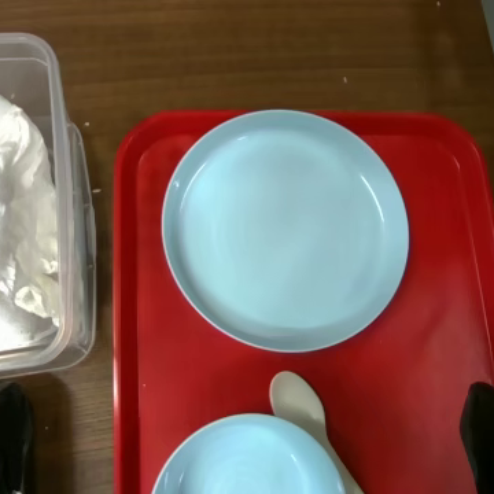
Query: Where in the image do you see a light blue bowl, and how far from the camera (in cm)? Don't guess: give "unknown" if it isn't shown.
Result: <236, 460>, 29.6 centimetres
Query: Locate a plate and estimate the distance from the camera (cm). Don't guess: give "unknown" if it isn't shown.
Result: <284, 225>, 34.7 centimetres
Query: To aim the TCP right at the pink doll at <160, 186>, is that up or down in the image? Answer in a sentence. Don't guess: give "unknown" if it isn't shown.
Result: unknown
